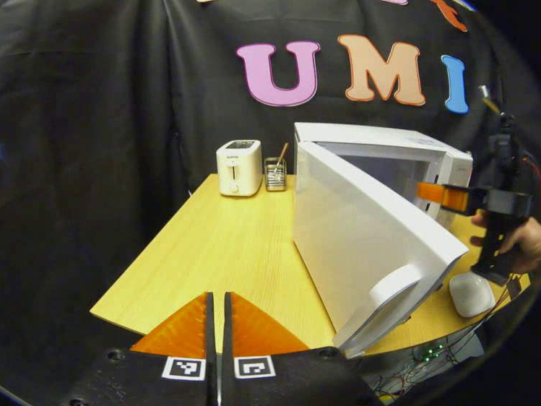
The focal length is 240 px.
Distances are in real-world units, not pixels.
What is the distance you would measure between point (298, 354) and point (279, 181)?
72.6 cm

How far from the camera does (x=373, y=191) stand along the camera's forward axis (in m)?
0.23

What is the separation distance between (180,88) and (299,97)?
18.49 inches

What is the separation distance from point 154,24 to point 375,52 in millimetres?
856

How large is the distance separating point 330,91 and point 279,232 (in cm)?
62.2

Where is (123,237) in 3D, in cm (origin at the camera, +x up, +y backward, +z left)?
(-12.2, -57.5, 42.5)

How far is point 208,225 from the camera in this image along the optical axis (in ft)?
1.86

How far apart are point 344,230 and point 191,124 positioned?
2.638ft

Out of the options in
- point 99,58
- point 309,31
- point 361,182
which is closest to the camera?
point 361,182

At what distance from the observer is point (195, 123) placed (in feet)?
2.79

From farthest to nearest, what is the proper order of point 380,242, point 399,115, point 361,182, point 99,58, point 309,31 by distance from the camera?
point 399,115 → point 309,31 → point 99,58 → point 361,182 → point 380,242

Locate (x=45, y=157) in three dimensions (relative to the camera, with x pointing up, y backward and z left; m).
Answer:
(0.111, -0.306, 0.471)

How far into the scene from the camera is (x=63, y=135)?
34.6 centimetres

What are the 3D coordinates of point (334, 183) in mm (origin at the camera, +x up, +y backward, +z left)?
(28, -299, -86)

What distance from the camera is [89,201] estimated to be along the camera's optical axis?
45.1 centimetres

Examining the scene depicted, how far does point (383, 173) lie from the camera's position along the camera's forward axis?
1.521 ft

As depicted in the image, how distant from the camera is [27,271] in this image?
0.26m

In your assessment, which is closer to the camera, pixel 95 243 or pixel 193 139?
pixel 95 243

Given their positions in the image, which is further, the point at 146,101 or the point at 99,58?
the point at 146,101

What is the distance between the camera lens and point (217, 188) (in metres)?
0.79

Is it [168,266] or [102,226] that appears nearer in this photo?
[168,266]

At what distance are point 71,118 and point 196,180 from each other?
0.63 m

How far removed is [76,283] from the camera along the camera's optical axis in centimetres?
39.8
